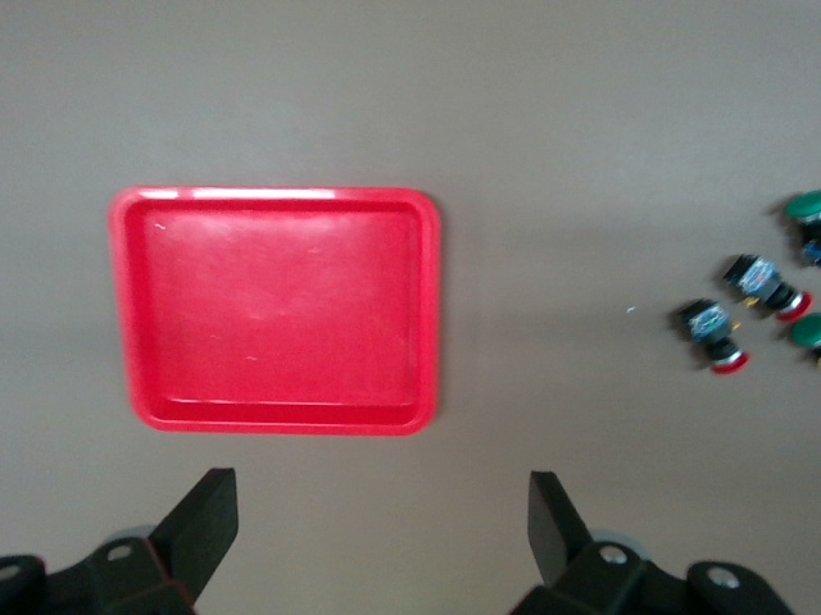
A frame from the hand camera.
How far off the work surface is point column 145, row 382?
2.0 cm

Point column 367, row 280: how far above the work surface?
0.0 cm

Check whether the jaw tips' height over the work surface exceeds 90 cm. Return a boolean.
False

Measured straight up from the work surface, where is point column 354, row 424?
2.6 cm

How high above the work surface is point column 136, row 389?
2.6 cm

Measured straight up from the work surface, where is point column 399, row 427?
3.0 cm

